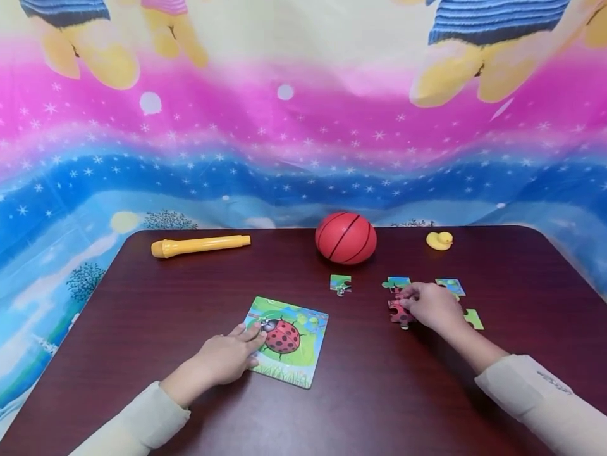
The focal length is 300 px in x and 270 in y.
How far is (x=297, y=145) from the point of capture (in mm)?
557

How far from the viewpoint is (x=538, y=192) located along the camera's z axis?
694mm

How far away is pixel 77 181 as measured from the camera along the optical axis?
561 millimetres

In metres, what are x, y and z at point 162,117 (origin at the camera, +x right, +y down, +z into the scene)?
(-0.255, -0.223, 0.509)

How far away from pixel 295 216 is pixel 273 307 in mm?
251

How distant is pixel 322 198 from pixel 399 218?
21.6 centimetres

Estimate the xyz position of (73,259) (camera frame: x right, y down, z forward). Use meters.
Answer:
(-0.483, 0.074, 0.563)

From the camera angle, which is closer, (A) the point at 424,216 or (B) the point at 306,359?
(B) the point at 306,359

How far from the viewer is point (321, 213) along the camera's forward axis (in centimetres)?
71.5

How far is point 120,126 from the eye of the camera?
1.667 ft

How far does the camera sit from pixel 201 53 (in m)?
0.43

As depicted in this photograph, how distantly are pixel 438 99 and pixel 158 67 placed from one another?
0.44m

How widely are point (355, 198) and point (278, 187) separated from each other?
17.3 cm

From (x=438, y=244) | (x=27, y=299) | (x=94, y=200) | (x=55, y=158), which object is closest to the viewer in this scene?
(x=27, y=299)

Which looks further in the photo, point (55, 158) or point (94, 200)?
point (94, 200)

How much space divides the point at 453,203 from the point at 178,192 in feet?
2.08

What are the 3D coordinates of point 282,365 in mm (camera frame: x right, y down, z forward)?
(-35, 255, 496)

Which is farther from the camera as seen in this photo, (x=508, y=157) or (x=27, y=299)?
(x=508, y=157)

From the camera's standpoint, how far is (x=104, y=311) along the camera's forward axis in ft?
1.79

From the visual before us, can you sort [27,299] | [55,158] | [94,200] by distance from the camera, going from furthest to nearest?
[94,200], [55,158], [27,299]

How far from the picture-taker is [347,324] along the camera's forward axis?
22.10 inches

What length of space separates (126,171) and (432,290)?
0.65m

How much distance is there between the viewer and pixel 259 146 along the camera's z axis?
21.28 inches
